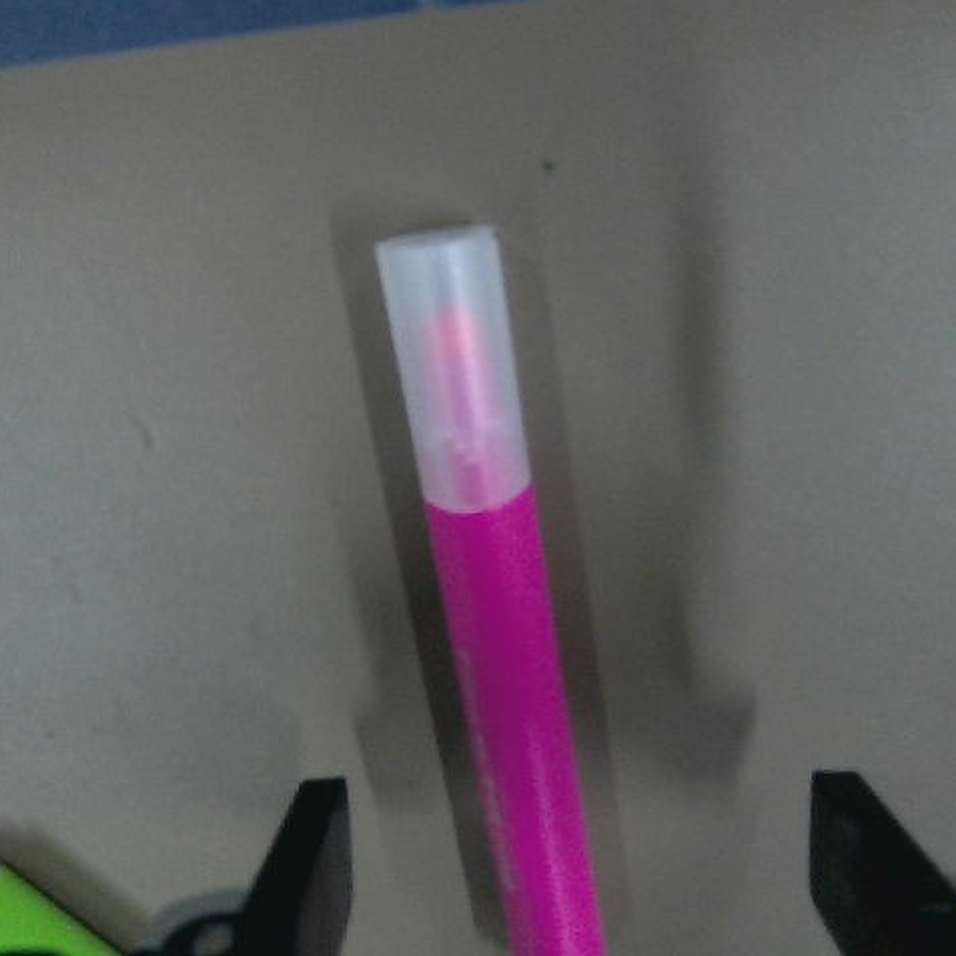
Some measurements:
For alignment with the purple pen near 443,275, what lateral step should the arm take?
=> Left: 2.0 cm.
